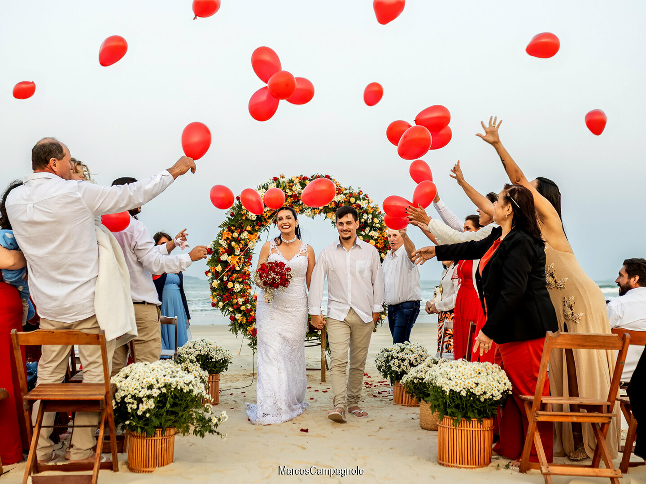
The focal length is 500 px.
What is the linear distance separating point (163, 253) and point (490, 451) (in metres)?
3.76

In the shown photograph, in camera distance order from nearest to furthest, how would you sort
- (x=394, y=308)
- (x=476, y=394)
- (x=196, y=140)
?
(x=476, y=394), (x=196, y=140), (x=394, y=308)

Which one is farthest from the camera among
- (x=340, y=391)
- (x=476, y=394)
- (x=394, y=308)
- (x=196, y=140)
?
(x=394, y=308)

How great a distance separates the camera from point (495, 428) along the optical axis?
4.54 meters

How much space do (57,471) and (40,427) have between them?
497 mm

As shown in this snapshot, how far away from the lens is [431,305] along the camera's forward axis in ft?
25.1

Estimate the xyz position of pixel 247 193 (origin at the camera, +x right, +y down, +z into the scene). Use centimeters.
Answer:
(-110, -70, 729)

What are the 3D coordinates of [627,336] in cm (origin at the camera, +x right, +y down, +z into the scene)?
(210, 65, 347)

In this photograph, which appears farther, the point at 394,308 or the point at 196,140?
the point at 394,308

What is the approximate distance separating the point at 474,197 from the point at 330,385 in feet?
13.8

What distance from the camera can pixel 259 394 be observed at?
230 inches

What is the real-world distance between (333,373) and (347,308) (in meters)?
0.77

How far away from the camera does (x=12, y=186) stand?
4435mm

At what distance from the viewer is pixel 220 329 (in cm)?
2079

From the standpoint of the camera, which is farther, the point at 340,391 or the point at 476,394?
the point at 340,391

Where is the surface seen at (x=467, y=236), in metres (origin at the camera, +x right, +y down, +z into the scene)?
(1.53, -0.06, 5.35)

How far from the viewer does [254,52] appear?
634 cm

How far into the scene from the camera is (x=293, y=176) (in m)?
8.64

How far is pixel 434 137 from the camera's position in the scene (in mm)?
6589

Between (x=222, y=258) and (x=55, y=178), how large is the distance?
436cm

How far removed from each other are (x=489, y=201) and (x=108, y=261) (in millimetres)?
3836

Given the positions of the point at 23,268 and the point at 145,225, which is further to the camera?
the point at 145,225

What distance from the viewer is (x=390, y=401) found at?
22.4 ft
